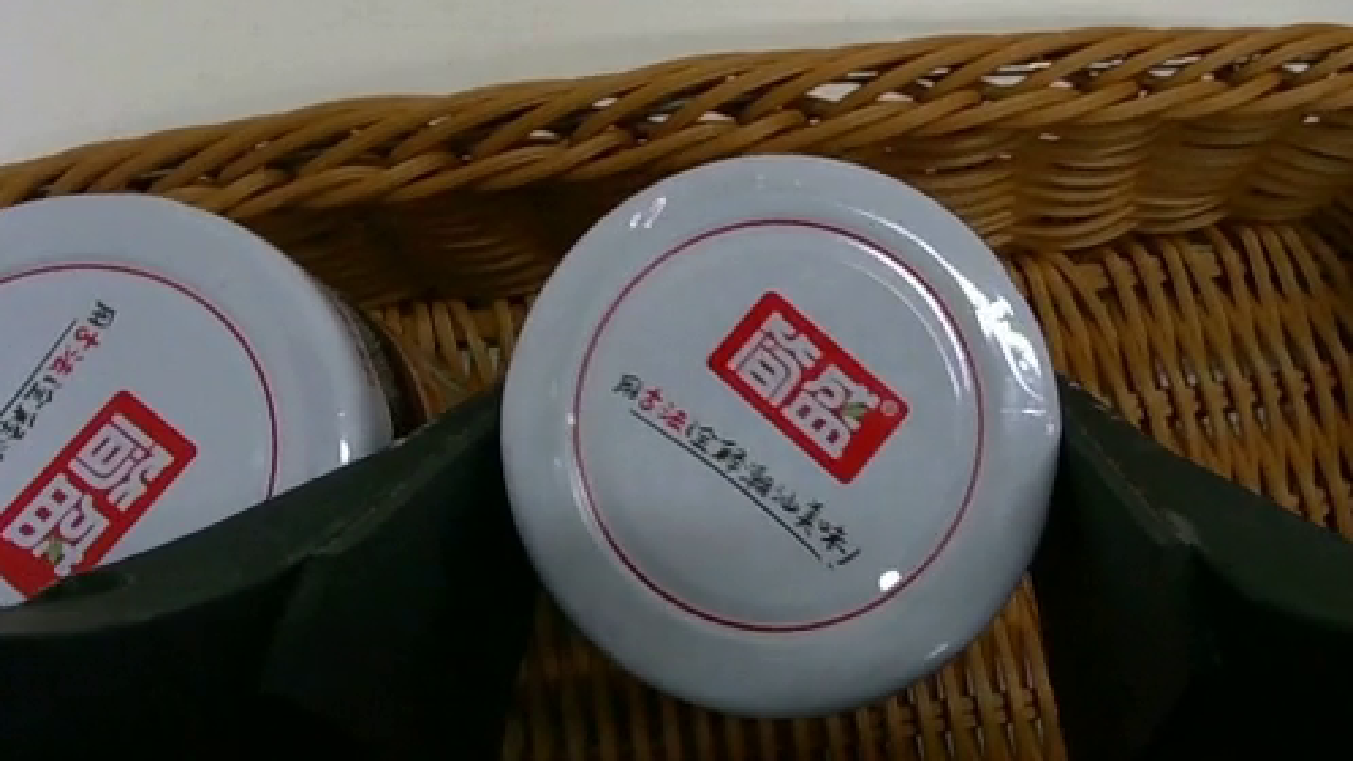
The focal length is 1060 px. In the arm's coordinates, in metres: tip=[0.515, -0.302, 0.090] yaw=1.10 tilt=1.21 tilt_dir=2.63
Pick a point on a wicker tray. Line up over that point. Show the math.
Wicker tray: pixel (1327, 180)
Going straight down, the gripper lands at: (783, 393)
Error right in the picture ≈ 0.110 m
Error up in the picture ≈ 0.051 m
Picture right, in the arm's axes = (cos(yaw), sin(yaw)) = (cos(1.10), sin(1.10)) = (0.454, 0.891)
Picture up, in the arm's axes = (-sin(yaw), cos(yaw)) = (-0.891, 0.454)
Move = error right × picture right + error up × picture up = 0.110 × (0.454, 0.891) + 0.051 × (-0.891, 0.454) = (0.004, 0.121) m
New position = tip + move = (0.515, -0.302) + (0.004, 0.121) = (0.519, -0.181) m
Distance to move = √(0.004² + 0.121²) = 0.121 m
Already lined up (within 0.02 m)? 0.121 ≥ 0.02, so no
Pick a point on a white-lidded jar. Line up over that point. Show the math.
White-lidded jar: pixel (778, 425)
Going straight down, the gripper lands at: (783, 393)
Error right in the picture ≈ -0.004 m
Error up in the picture ≈ -0.011 m
Picture right, in the arm's axes = (cos(yaw), sin(yaw)) = (cos(1.10), sin(1.10)) = (0.454, 0.891)
Picture up, in the arm's axes = (-sin(yaw), cos(yaw)) = (-0.891, 0.454)
Move = error right × picture right + error up × picture up = -0.004 × (0.454, 0.891) + (-0.011) × (-0.891, 0.454) = (0.008, -0.009) m
New position = tip + move = (0.515, -0.302) + (0.008, -0.009) = (0.523, -0.311) m
Distance to move = √(0.008² + (-0.009)²) = 0.012 m
Already lined up (within 0.02 m)? 0.012 < 0.02, so yes
